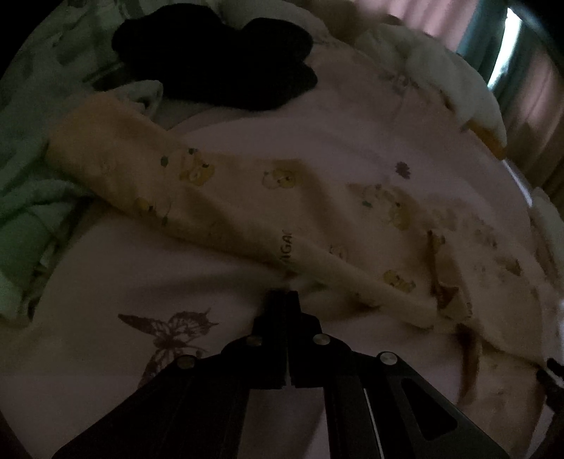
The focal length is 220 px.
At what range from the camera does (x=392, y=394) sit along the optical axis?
1.94 inches

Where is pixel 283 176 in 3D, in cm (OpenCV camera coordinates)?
(0.2, -4.2, 13.7)

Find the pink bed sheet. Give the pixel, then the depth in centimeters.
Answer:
(106, 275), 8.1 centimeters

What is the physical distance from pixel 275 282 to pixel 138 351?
0.075 meters

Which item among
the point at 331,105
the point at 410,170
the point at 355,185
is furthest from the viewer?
the point at 331,105

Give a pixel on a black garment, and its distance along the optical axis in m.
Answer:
(219, 60), 0.200 m

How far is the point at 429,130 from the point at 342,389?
19.21 inches

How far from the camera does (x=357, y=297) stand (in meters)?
0.117

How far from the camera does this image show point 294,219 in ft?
0.413

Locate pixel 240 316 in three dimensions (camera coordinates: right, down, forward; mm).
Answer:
(-19, 35, 97)

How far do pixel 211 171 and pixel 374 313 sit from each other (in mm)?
135

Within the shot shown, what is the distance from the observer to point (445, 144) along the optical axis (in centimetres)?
32.5

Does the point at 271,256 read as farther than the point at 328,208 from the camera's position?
No

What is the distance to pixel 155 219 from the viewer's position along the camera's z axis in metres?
0.108

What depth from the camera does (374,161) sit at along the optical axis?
7.88 inches

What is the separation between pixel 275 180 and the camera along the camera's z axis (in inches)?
5.27

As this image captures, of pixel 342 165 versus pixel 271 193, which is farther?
pixel 342 165

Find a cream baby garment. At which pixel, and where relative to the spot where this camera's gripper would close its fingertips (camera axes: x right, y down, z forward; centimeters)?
(282, 198), offset (0.1, -6.1, 0.0)

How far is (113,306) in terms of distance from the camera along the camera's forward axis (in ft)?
0.246

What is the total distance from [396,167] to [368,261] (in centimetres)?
14.2
